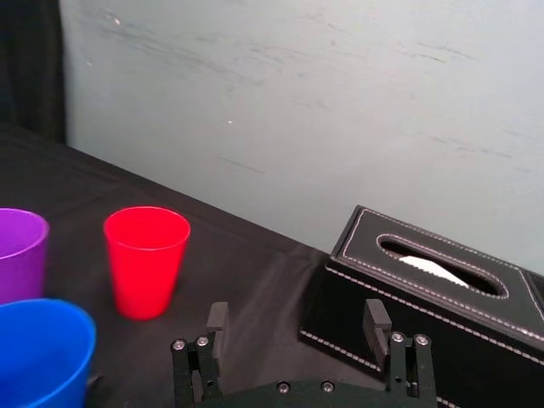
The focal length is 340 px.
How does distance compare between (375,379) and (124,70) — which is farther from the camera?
(124,70)

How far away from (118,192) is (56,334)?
0.300 meters

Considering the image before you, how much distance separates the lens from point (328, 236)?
768 millimetres

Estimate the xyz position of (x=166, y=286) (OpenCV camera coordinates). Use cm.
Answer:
(-8.9, 6.3, 27.3)

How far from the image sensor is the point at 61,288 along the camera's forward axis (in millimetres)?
294

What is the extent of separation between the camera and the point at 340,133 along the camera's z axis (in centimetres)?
67.7

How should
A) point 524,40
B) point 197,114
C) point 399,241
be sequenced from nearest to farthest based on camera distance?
point 399,241, point 524,40, point 197,114

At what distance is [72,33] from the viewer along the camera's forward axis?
802 millimetres

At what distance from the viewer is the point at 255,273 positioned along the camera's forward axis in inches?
14.83

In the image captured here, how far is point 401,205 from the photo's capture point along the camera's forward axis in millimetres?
688

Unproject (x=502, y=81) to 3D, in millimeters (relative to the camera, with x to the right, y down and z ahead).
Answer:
(385, -217, 561)

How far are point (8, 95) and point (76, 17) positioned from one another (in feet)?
0.792

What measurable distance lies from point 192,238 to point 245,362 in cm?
17.8

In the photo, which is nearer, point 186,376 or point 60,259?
point 186,376

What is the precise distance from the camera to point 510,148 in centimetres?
59.0

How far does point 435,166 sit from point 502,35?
9.17 inches

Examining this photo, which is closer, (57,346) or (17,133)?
(57,346)

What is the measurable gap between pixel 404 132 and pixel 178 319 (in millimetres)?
536

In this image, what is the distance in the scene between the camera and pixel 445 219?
66.9 cm

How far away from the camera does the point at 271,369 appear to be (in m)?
0.273

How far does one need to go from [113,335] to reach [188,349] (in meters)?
0.150

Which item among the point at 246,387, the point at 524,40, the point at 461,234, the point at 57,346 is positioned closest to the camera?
the point at 57,346

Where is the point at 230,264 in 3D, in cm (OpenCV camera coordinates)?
(-5.1, 6.3, 38.1)
